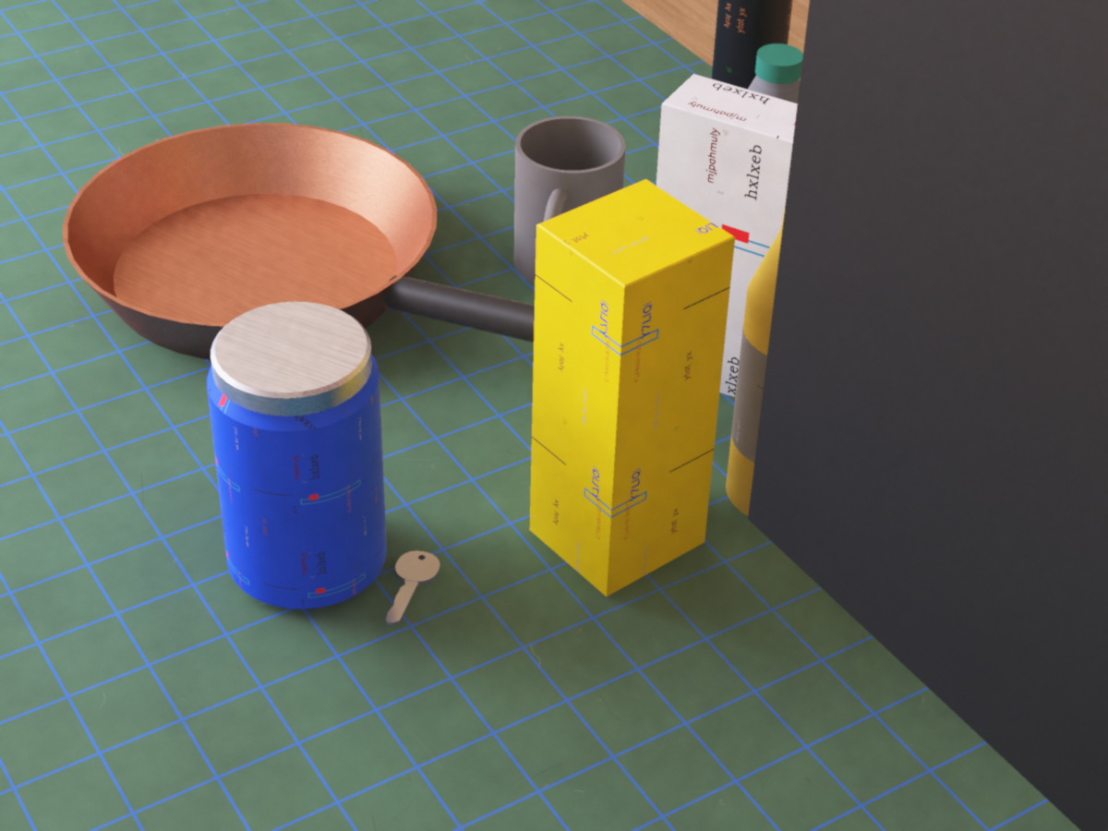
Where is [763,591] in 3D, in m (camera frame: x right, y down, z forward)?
(0.114, 0.096, 1.037)

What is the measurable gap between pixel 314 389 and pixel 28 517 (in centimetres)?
23.9

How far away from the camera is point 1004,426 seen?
0.707 m

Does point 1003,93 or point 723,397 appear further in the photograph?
point 723,397

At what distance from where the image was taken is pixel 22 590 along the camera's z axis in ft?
3.357

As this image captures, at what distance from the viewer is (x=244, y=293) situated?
1.235m

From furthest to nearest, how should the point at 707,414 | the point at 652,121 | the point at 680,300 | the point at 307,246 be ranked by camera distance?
the point at 652,121 > the point at 307,246 > the point at 707,414 > the point at 680,300

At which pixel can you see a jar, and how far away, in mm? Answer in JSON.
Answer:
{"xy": [298, 453], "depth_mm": 942}

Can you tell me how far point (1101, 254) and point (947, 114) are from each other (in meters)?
0.080

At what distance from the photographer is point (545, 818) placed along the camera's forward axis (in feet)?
2.991

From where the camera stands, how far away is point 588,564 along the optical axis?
103.1 centimetres

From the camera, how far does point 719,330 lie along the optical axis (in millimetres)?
969

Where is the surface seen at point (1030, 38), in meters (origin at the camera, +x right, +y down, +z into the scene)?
(0.158, -0.125, 0.629)

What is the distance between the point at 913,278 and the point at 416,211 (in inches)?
23.36

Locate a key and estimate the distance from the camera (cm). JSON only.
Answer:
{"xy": [413, 577], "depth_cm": 103.4}

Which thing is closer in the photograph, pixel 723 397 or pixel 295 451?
pixel 295 451

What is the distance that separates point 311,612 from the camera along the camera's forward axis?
1.016m

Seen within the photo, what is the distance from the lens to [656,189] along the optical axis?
968 mm

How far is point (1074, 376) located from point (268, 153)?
2.559 ft
